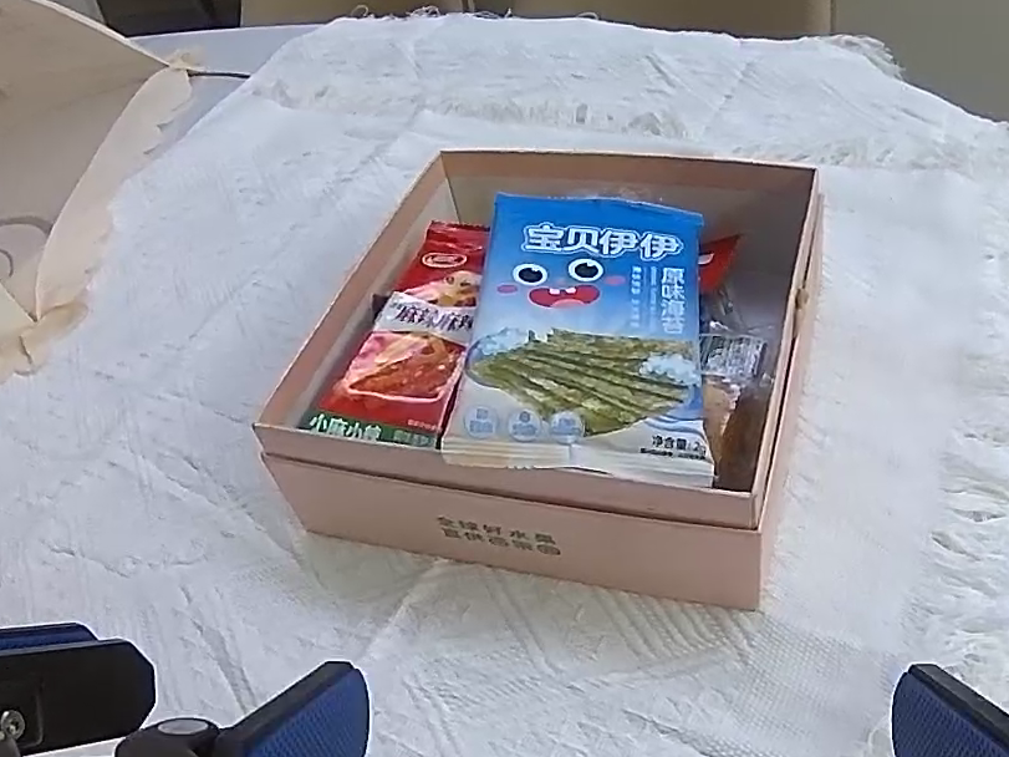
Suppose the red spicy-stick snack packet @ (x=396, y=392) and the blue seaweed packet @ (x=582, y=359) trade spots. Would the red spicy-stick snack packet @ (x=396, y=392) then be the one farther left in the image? no
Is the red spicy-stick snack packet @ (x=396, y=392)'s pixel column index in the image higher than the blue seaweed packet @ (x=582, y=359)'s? no
